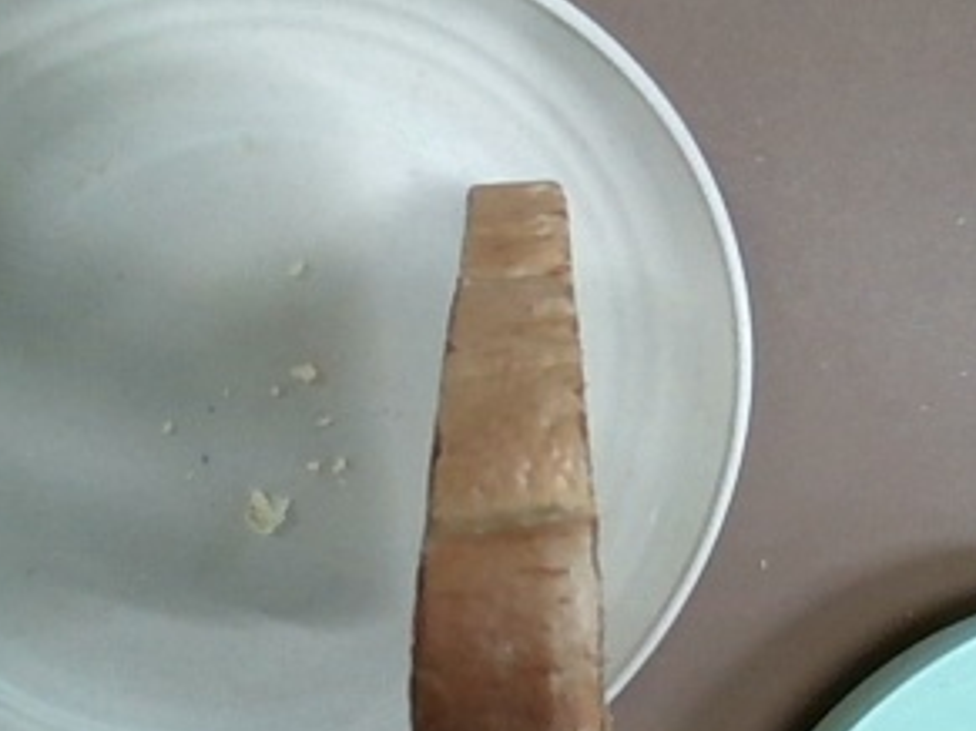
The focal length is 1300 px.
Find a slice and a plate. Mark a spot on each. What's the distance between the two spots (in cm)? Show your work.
Slice: at (514, 632), depth ≈ 12.0 cm
Plate: at (25, 464), depth ≈ 24.2 cm
Gap in the image plane ≈ 10.1 cm
Depth gap = 24.2 − 12.0 = 12.2 cm
Straight-line distance = √(gap in the image plane² + depth gap²) = √(10.1² + 12.2²) = 15.8 cm
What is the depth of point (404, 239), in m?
0.259
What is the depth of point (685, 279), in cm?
28.1
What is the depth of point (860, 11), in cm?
29.3
